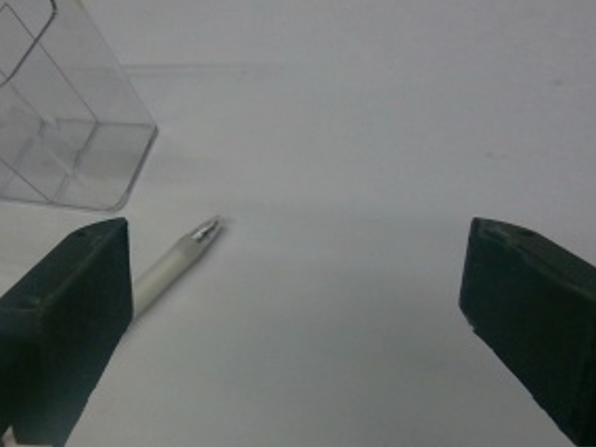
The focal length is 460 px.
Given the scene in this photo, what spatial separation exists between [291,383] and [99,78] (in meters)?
0.155

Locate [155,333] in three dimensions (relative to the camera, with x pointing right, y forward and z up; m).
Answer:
(-0.059, 0.185, -0.046)

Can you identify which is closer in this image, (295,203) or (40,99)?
(40,99)

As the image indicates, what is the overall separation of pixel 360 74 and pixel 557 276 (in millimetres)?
187

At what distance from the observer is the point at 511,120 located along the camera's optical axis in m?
0.210

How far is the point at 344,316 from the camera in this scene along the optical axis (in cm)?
17.6

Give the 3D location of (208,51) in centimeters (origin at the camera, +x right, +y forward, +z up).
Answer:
(-5.5, 27.3, 10.6)

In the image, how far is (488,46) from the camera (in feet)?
0.771

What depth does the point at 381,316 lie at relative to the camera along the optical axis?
0.174 metres

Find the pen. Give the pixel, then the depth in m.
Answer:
(172,266), 0.192 m

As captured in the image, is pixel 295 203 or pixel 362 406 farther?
pixel 295 203

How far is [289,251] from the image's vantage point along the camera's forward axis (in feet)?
0.637

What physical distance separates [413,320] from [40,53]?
0.560 feet

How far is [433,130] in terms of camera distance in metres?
0.214

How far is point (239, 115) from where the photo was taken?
24.0 cm

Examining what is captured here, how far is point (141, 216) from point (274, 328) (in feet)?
0.296

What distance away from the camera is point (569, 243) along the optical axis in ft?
0.583

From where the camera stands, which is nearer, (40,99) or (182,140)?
(40,99)
